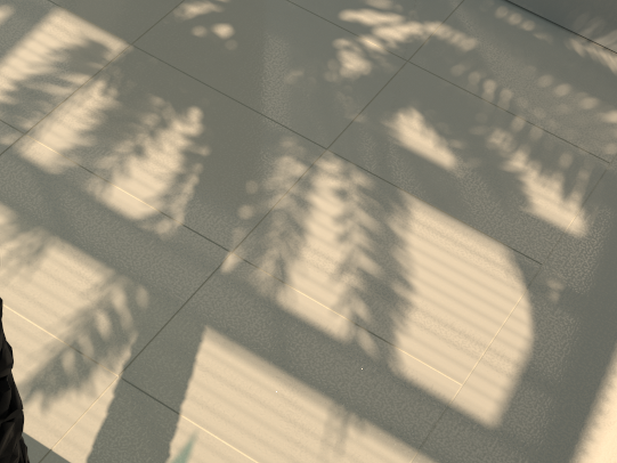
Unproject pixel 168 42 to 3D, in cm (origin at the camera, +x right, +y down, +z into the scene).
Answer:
(-71, -91, 527)

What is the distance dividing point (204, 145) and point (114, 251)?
0.78 m

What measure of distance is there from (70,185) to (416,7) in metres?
2.27

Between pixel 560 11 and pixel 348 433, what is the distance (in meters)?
2.98

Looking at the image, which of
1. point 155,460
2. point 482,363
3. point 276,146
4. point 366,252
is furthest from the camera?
point 276,146

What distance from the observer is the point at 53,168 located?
456cm

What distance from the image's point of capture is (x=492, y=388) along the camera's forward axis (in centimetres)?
413

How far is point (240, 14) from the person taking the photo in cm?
551

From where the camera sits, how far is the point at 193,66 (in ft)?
17.0

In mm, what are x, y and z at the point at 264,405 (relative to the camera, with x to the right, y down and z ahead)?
(-169, 669, 3875)

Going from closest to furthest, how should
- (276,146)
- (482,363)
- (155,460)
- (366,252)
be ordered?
(155,460), (482,363), (366,252), (276,146)

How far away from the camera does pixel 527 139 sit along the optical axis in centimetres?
522

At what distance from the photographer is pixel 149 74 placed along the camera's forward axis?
508cm

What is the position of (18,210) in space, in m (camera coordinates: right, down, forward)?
(-1.25, -0.10, 4.35)

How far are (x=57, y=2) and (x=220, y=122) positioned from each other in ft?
3.71

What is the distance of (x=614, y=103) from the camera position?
18.1 feet

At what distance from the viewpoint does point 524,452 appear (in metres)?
3.94

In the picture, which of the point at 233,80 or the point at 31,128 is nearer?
the point at 31,128

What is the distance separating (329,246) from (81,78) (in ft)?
4.91

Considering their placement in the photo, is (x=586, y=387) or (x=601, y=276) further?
(x=601, y=276)

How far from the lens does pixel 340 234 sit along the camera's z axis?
15.0 feet

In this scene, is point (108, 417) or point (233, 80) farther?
point (233, 80)

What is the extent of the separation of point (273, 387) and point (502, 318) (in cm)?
109
